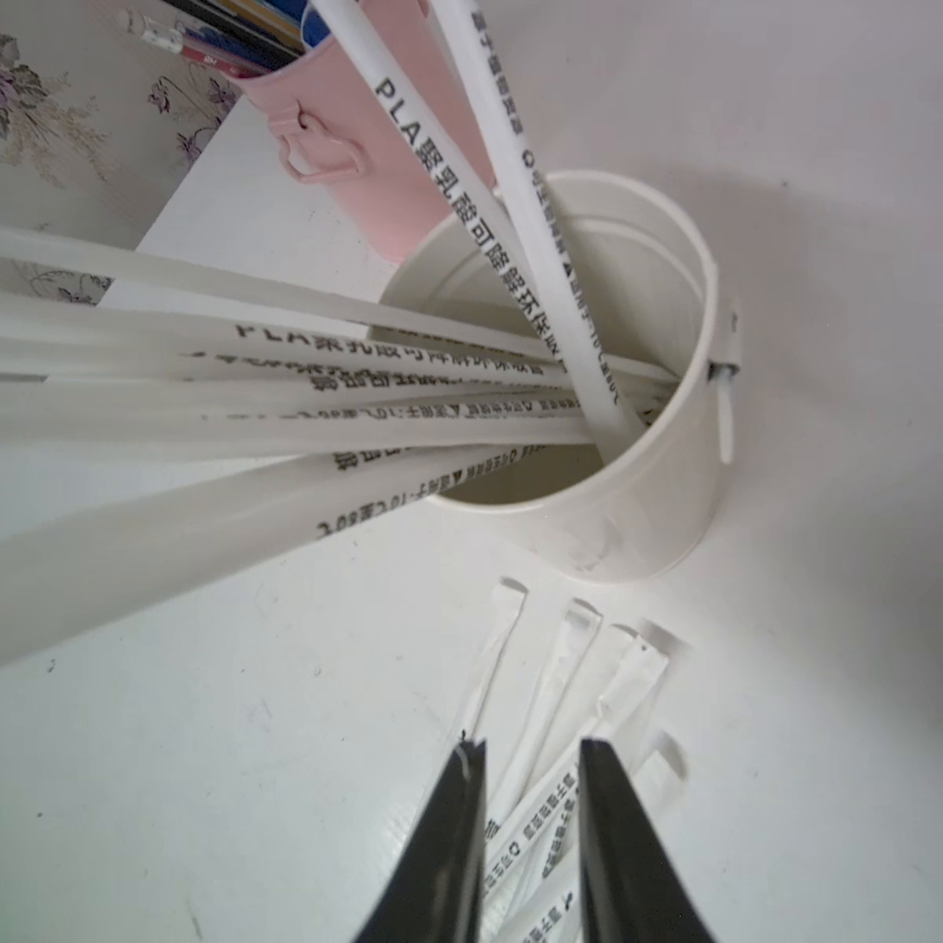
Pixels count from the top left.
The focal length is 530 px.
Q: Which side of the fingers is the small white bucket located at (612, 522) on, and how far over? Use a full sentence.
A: The horizontal offset in the image from the tool tip to the small white bucket located at (612, 522) is 2.2 cm right.
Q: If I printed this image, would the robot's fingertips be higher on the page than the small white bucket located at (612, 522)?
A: No.
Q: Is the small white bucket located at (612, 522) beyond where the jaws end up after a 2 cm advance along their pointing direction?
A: Yes
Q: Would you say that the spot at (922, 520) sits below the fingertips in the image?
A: No.
